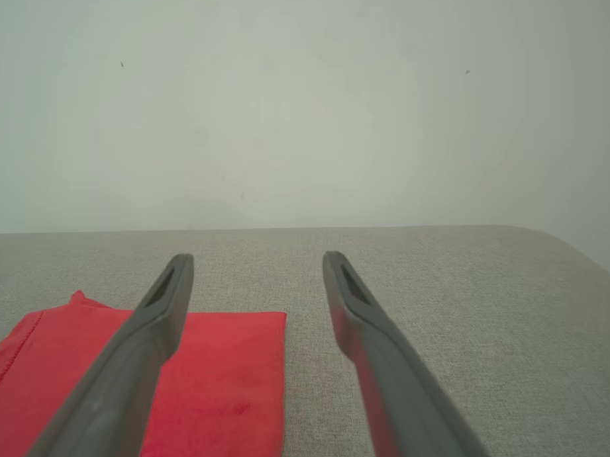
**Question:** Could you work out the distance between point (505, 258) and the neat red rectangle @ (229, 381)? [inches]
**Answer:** 13.8 inches.

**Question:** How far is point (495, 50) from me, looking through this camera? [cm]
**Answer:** 54.2 centimeters.

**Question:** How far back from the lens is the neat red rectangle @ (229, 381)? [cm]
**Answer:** 21.1 centimeters.

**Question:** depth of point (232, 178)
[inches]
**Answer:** 24.4 inches.

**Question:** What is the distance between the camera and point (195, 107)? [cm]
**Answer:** 57.0 centimeters.

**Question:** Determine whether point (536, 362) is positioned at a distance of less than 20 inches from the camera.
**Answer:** Yes.

